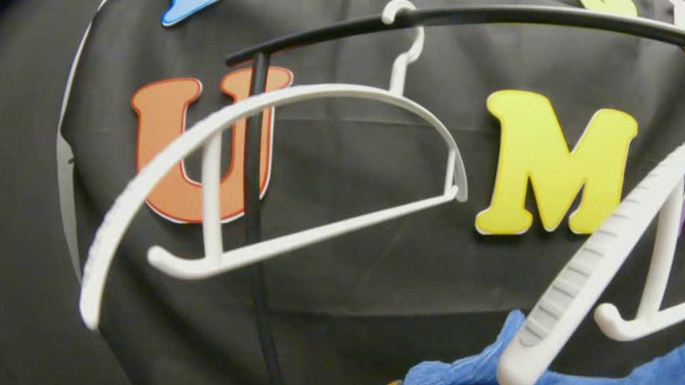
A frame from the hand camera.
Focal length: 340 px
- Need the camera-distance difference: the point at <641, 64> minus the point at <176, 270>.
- 34.7 cm
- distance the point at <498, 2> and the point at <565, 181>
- 41.4 cm
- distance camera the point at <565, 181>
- 50.1 cm
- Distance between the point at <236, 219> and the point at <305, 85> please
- 26.6 cm
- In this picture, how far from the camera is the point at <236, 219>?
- 52.8 cm
